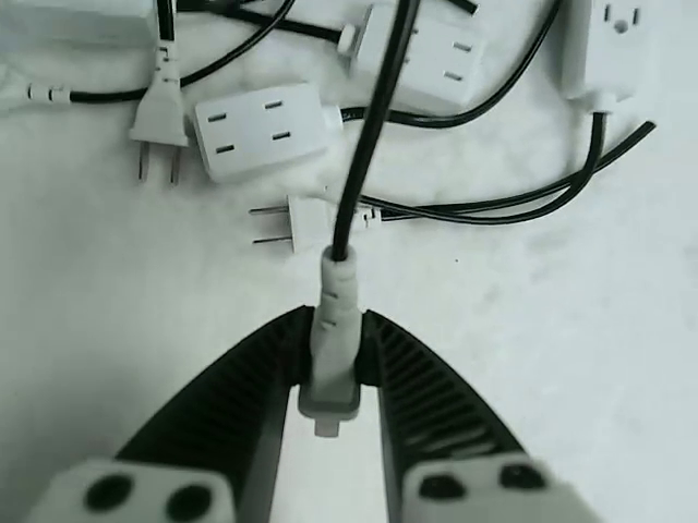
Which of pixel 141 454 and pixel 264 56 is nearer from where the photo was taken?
pixel 141 454

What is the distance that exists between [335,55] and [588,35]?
101mm

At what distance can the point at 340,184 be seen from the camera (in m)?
0.206

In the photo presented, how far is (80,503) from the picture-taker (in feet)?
0.223

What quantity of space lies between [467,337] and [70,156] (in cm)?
17.8

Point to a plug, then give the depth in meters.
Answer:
(328, 381), 0.124 meters

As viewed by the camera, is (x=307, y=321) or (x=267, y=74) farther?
(x=267, y=74)

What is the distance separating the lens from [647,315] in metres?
0.215

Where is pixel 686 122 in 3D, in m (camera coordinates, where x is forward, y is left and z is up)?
(0.220, -0.152, 0.059)

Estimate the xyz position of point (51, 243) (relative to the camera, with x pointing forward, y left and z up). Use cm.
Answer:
(19.8, 11.6, 0.5)

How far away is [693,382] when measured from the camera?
21.5 centimetres

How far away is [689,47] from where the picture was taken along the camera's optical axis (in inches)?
8.70

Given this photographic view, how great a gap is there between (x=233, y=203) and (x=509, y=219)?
0.376ft

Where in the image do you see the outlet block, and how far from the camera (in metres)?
(262, 128), 0.187 metres

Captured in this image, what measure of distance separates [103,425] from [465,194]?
0.175 m

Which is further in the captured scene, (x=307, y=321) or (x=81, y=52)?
(x=81, y=52)

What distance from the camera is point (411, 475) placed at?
3.05 inches

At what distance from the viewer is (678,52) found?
0.221 metres

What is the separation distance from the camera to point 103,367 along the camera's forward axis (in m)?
0.198
